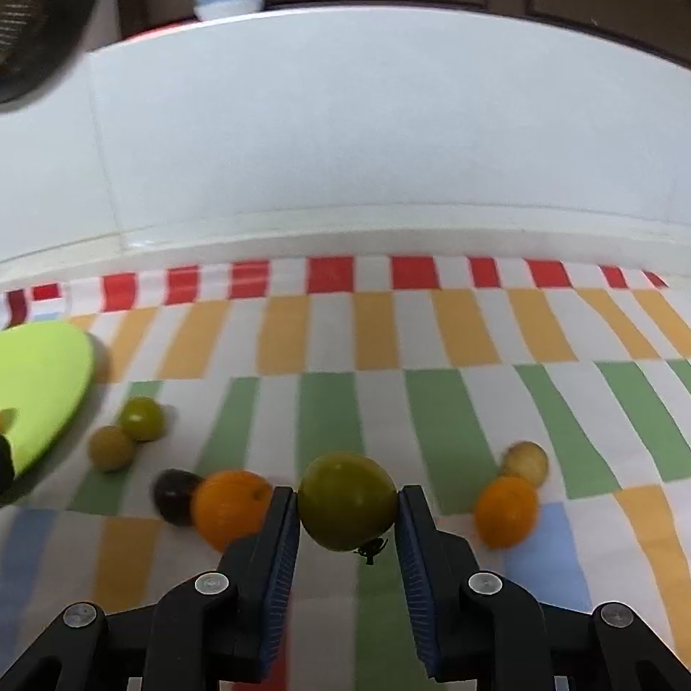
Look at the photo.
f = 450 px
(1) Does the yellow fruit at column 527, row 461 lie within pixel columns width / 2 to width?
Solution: yes
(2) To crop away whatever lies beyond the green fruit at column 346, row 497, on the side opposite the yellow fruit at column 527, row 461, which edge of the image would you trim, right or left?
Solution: left
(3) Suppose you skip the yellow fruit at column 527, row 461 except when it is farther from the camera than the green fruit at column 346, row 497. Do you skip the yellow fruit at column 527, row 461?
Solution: no
